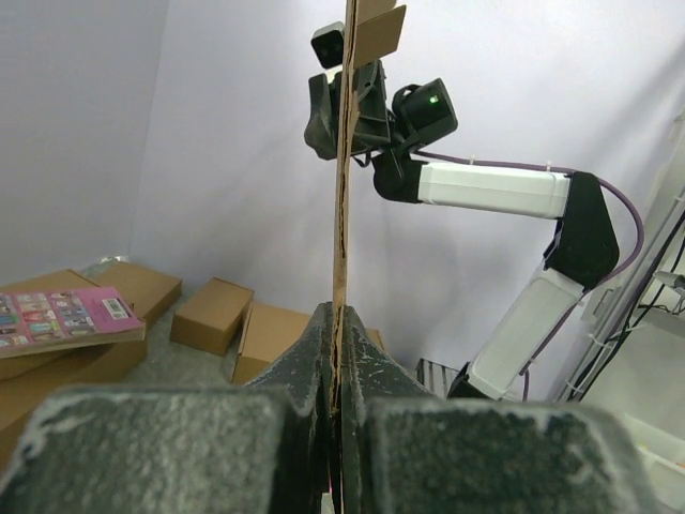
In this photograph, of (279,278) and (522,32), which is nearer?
(522,32)

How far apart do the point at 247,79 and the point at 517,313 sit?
2.150ft

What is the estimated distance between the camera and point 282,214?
34.77 inches

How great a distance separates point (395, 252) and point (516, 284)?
0.254m

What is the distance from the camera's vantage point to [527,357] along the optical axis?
0.537 metres

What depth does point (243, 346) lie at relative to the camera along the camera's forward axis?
0.658m

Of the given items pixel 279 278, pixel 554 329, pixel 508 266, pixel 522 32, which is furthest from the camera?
pixel 279 278

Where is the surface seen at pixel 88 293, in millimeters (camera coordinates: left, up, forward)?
(358, -48, 588)

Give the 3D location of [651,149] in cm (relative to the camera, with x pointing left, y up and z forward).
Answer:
(-56.6, 20.2, 75.7)

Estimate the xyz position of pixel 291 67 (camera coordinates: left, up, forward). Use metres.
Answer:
(0.096, 0.370, 0.805)

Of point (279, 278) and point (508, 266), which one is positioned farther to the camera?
point (279, 278)

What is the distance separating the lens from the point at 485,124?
784 mm

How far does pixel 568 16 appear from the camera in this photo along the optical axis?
72.1cm

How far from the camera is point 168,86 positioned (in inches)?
33.47

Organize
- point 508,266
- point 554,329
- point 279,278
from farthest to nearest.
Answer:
point 279,278 → point 508,266 → point 554,329

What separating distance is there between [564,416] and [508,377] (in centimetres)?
56.8

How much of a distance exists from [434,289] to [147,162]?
2.206ft

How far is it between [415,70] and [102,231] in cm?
70.3

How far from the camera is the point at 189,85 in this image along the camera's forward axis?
84.2cm

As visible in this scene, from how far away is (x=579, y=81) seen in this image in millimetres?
745

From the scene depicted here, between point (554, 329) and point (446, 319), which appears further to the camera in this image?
point (446, 319)

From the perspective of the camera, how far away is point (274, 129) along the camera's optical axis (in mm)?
840

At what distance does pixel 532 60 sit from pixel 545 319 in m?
0.495
